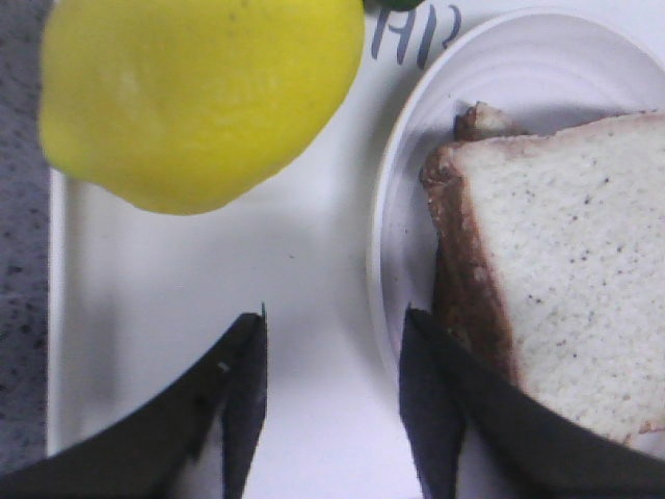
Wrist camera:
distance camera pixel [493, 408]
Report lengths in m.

0.076 m

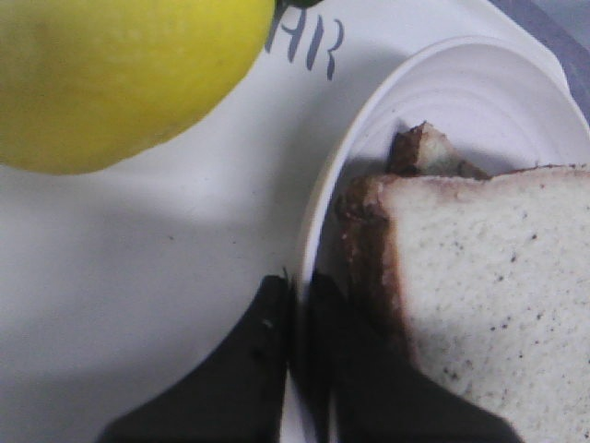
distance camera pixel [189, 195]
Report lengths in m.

0.151 m

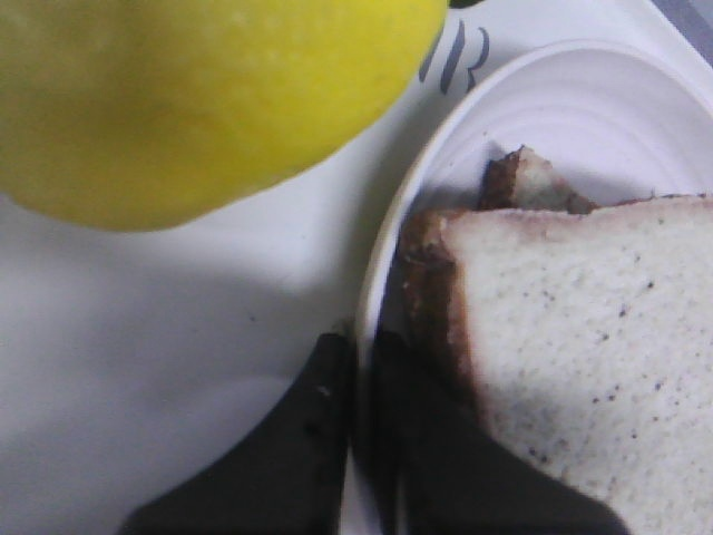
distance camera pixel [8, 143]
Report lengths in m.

0.065 m

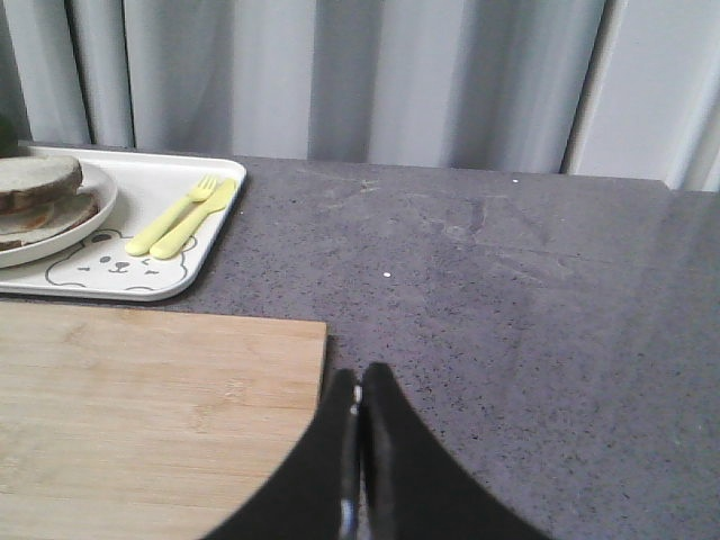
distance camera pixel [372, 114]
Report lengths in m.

0.690 m

